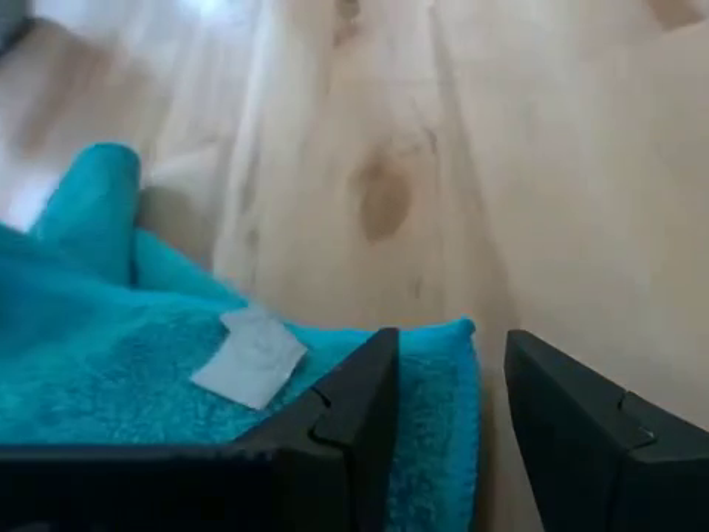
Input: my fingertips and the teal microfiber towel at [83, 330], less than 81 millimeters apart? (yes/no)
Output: no
